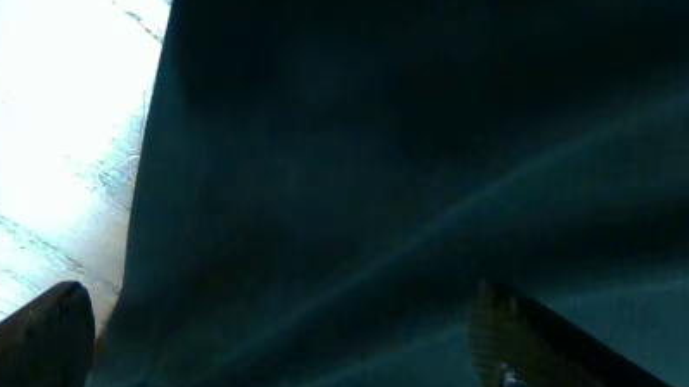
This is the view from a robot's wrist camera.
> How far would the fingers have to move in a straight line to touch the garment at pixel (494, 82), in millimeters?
79 mm
